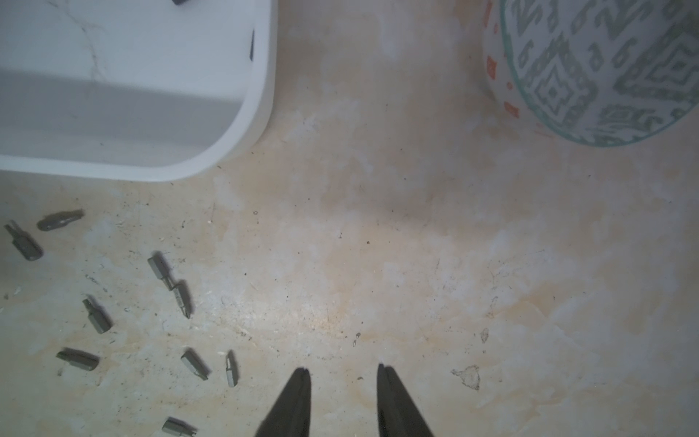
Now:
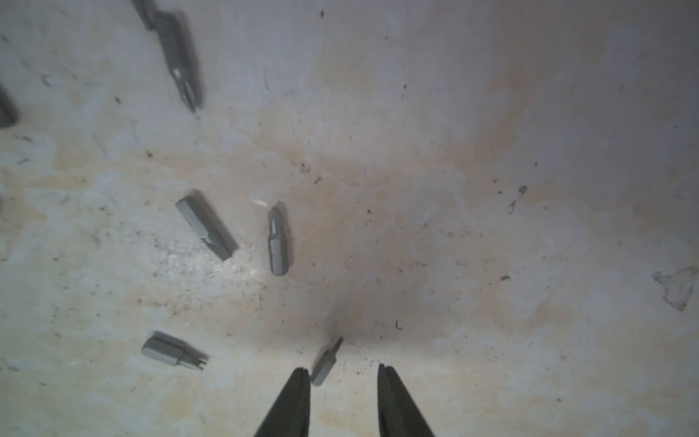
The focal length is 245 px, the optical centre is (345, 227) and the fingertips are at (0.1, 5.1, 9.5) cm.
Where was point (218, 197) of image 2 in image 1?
[201, 350]
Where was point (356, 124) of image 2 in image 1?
[266, 314]
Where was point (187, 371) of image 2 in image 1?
out of view
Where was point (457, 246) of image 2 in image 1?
[328, 364]
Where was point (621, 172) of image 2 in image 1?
[411, 322]
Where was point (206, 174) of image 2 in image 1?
[195, 340]
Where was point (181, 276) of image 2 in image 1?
[183, 388]
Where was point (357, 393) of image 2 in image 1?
out of view
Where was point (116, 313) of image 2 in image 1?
[149, 408]
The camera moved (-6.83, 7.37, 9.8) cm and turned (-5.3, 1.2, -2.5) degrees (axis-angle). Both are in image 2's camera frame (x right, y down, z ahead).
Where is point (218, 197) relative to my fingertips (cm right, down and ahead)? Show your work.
In image 1: (201, 350)
Lens distortion: small, but non-square pixels can throw off triangulation
Depth by eye ≈ 8.9 cm
Right of the camera = (x - centre x) * depth / focal length = (218 - 345) * 8.9 / 245 = -4.6 cm
Down from the camera = (y - centre y) * depth / focal length = (197 - 227) * 8.9 / 245 = -1.1 cm
From the fingertips = (right, down, depth) - fingertips = (-4.6, -1.1, 8.9) - (0.1, 5.1, 9.5) = (-4.7, -6.2, -0.6) cm
Would the fingertips close on that exact spot? no
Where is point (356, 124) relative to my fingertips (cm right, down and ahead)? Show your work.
In image 1: (266, 314)
Lens distortion: small, but non-square pixels can throw off triangulation
Depth by eye ≈ 8.6 cm
Right of the camera ≈ 0.4 cm
Down from the camera ≈ -3.4 cm
From the fingertips = (right, down, depth) - fingertips = (0.4, -3.4, 8.6) - (0.1, 5.1, 9.5) = (0.3, -8.5, -0.9) cm
Would the fingertips close on that exact spot? no
